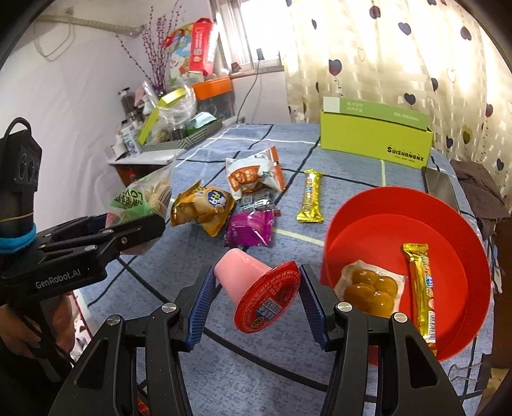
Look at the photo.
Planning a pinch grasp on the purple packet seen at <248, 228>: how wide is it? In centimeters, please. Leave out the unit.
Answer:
6
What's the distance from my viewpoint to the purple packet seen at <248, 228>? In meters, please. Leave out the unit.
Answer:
0.24
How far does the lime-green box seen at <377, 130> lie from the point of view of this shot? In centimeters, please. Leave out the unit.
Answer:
33
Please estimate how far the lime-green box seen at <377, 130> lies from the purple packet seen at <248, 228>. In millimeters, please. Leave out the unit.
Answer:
350
